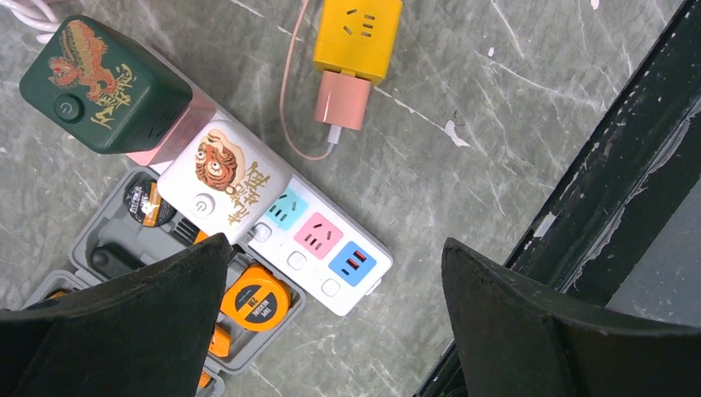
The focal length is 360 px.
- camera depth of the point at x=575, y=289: 38.2 cm
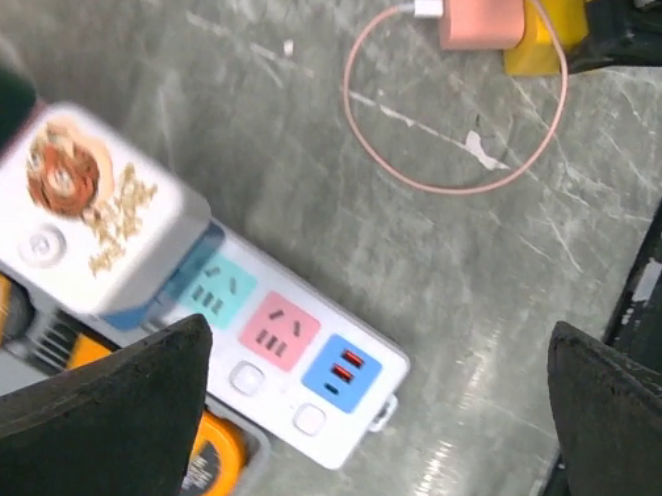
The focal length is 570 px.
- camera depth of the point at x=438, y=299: 34.8 cm
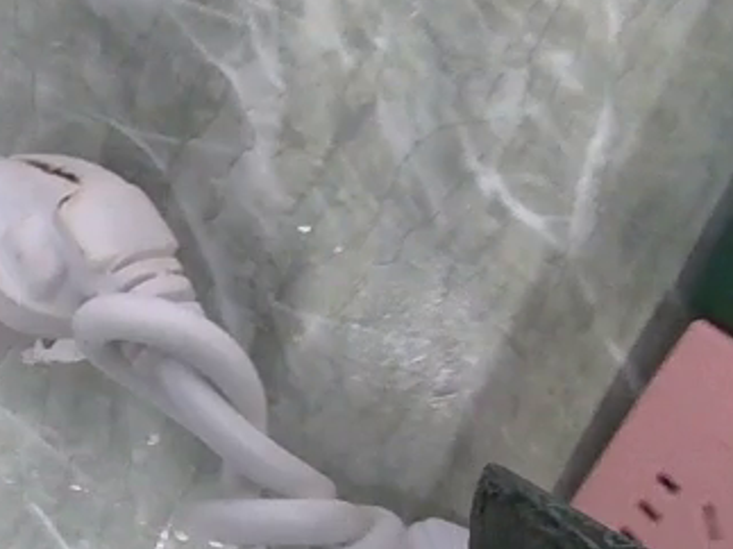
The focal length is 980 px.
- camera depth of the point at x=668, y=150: 20.7 cm
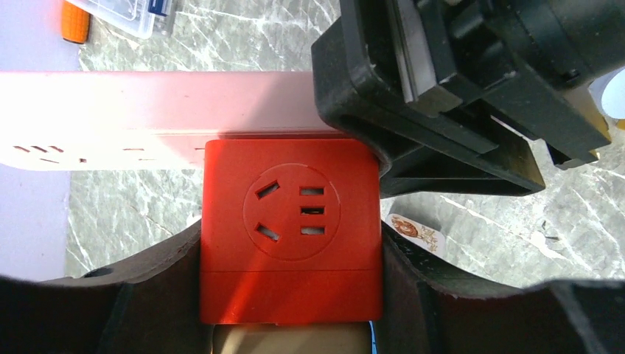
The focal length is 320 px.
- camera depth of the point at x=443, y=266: 8.5 cm
